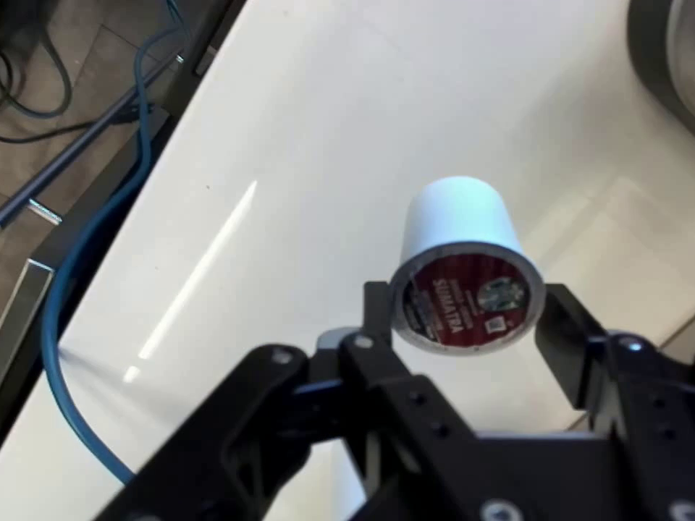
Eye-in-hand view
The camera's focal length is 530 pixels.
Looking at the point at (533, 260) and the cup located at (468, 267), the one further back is the point at (533, 260).
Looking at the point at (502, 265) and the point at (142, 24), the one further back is the point at (142, 24).
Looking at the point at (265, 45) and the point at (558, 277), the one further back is the point at (558, 277).
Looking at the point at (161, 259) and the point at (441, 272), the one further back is the point at (161, 259).
